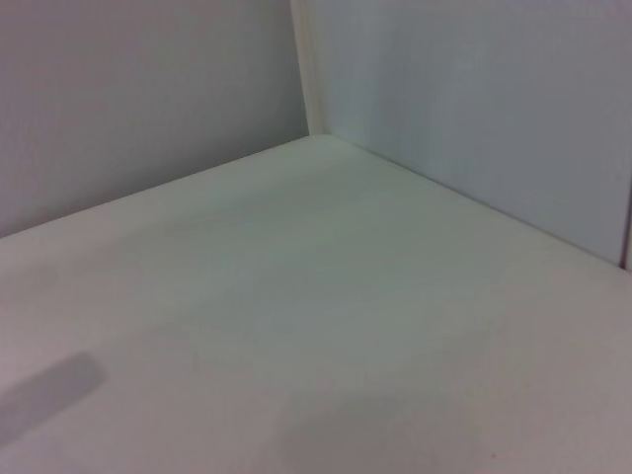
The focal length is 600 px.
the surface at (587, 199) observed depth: 17.8in
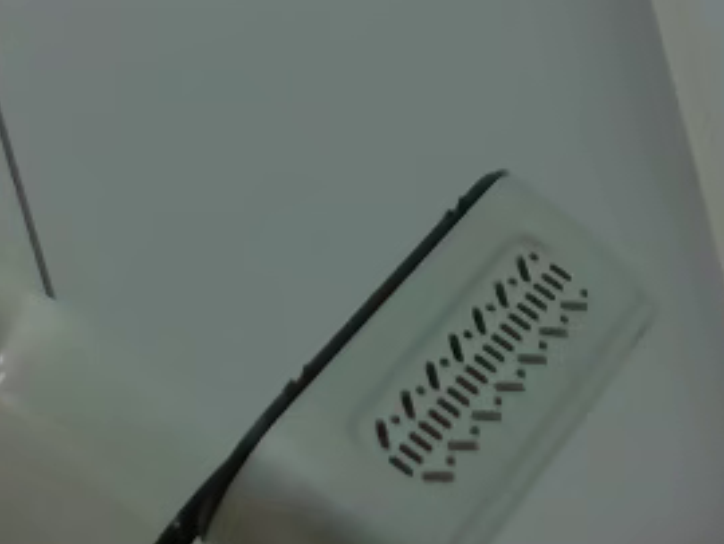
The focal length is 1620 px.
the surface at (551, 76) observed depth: 35.4in
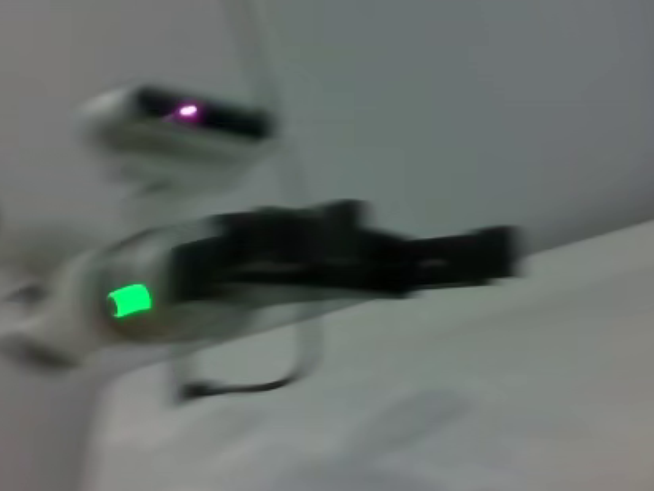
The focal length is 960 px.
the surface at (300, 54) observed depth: 30.0in
